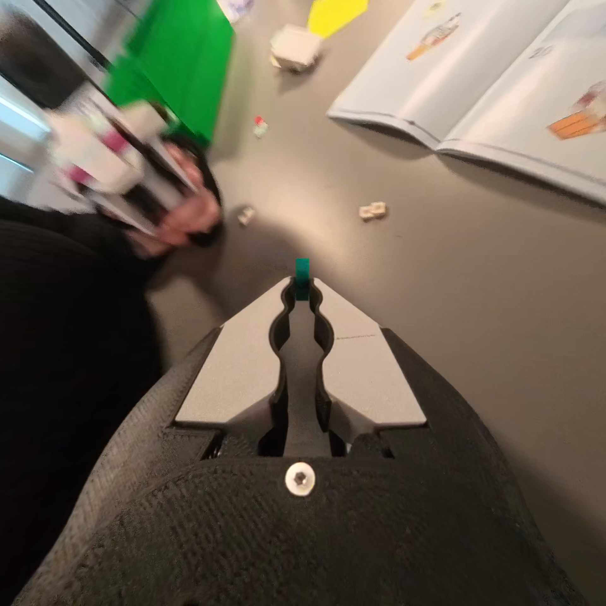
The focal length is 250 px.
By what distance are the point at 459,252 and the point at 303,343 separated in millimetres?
111

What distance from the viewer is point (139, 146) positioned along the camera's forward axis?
13.8cm

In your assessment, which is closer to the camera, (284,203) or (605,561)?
(605,561)

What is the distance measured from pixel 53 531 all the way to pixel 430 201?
33.8 cm

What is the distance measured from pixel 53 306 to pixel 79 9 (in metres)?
2.953

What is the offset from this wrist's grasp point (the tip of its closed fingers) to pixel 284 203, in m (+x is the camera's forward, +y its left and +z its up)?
(0.084, 0.017, 0.080)

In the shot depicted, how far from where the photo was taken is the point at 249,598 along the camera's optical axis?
1.46 inches

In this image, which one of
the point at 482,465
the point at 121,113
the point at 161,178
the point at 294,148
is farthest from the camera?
the point at 294,148

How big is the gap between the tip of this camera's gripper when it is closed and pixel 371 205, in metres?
0.081

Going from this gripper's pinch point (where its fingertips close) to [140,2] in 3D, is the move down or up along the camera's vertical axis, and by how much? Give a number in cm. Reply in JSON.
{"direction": "up", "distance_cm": 225.1}

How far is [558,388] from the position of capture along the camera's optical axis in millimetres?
105

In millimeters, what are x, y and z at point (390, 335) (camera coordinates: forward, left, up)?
(93, -32, -12)

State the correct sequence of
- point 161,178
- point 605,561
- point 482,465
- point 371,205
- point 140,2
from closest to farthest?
1. point 482,465
2. point 605,561
3. point 371,205
4. point 161,178
5. point 140,2

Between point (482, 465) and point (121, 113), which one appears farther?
point (121, 113)

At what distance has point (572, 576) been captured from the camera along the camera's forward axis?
0.090m

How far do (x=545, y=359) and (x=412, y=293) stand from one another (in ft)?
0.209

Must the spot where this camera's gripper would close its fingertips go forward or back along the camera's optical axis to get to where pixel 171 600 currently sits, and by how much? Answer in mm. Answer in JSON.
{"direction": "back", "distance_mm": 116}

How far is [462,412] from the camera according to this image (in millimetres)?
66

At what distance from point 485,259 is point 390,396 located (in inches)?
4.19

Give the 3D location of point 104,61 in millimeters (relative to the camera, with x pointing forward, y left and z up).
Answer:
(760, 592, 721)

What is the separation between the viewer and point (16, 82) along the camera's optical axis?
18.6cm

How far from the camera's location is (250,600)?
0.122 feet

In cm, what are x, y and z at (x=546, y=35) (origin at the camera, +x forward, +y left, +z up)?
(14.1, -13.6, 14.9)

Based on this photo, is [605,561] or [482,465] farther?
[605,561]

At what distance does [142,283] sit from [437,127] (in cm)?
36.8

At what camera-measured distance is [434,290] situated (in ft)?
0.468

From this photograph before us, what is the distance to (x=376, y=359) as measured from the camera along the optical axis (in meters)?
0.082
